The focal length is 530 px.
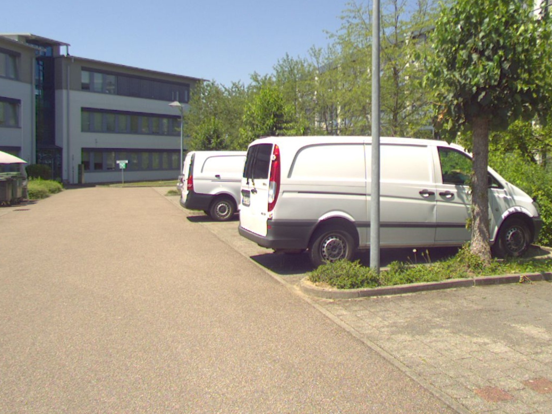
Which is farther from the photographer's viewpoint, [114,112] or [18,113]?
[114,112]

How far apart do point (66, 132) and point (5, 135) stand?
6.05 metres

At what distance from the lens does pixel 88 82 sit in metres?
43.5

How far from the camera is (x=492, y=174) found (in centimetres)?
678

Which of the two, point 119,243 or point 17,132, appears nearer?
point 119,243

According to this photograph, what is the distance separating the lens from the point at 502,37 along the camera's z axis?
6.19 meters

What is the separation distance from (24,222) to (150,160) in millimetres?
34632

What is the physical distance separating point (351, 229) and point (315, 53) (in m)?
29.4

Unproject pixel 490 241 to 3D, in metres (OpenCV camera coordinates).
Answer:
(2.77, 0.42, 6.77)

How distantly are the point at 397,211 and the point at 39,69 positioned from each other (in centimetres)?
3982

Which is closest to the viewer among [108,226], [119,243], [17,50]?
[119,243]

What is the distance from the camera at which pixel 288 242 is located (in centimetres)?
717

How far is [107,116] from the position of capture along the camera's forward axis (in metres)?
45.2

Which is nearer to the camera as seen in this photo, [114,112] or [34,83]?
[34,83]

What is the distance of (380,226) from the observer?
748cm

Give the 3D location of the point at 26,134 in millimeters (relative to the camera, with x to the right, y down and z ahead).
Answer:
(-17782, -5112, 38390)

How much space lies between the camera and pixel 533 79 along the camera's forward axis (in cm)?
655

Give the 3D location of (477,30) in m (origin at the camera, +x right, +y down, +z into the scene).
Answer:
(2.56, -2.18, 6.46)

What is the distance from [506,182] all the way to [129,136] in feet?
140

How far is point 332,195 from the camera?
7283 millimetres

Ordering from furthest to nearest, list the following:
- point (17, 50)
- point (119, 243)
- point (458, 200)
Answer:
point (17, 50) > point (119, 243) > point (458, 200)

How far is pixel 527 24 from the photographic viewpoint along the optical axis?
600 cm

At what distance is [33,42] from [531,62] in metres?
41.2
